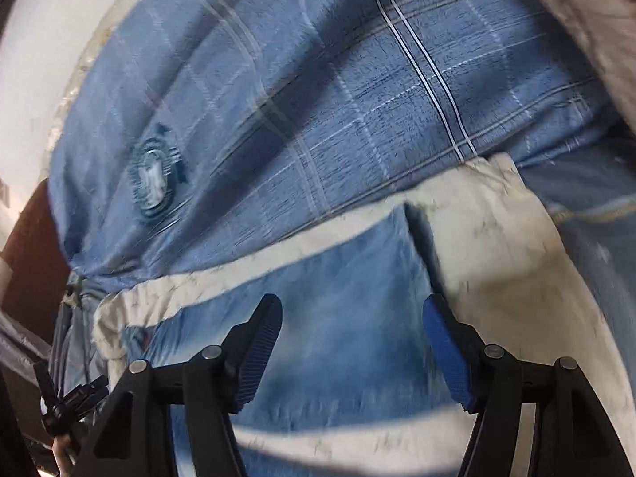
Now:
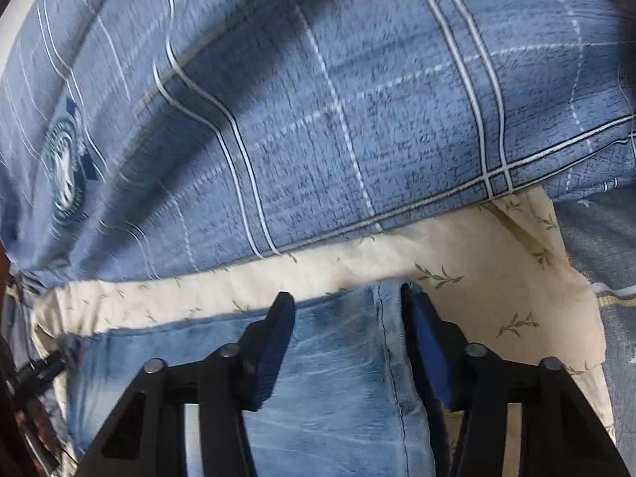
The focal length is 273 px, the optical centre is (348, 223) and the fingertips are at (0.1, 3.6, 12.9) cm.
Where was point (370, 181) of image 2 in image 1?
[384, 157]
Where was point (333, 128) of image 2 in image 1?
[360, 130]
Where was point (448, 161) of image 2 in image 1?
[427, 139]
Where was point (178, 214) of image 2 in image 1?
[257, 201]
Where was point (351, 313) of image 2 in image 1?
[378, 244]
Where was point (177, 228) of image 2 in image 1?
[256, 212]
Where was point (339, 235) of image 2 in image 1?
[371, 194]
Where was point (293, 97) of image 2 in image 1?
[335, 115]
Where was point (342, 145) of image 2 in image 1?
[366, 139]
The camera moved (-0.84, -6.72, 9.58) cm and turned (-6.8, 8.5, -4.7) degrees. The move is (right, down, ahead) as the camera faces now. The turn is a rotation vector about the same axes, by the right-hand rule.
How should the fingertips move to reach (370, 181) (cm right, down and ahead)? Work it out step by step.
In image 1: (384, 157)
Lens distortion: small
With the camera's turn undone = (384, 157) rotated by (6.8, -8.5, 4.7) degrees = (351, 124)
Parallax in y = 124 - 181 = -57 px
Pixels from centre = 124 - 223 = -99 px
Depth = (focal length * move down - pixels from centre * move ahead) / parallax = (273 * (-6.72) - (-99) * 9.58) / (-57) = (-1834.56 - (-948.42)) / (-57) = -886.14 / (-57) = 15.5 cm
Right of the camera = (x - centre x) * depth / focal length = (370 - 348) * 15.5 / 273 = 1.2 cm
Down from the camera = (y - centre y) * depth / focal length = (181 - 223) * 15.5 / 273 = -2.4 cm
Offset = (right, down, depth) - fingertips = (1.2, -2.4, 15.5) - (0.1, 3.6, 12.9) = (1.1, -6.0, 2.6) cm
Between the fingers? no
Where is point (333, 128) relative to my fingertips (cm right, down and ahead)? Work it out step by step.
In image 1: (360, 130)
Lens distortion: too large to triangulate
Estimated depth: about 14.6 cm
Right of the camera: about -0.8 cm
Down from the camera: about -5.3 cm
Offset = (right, down, depth) - fingertips = (-0.8, -5.3, 14.6) - (0.1, 3.6, 12.9) = (-0.9, -8.9, 1.7) cm
Between the fingers? no
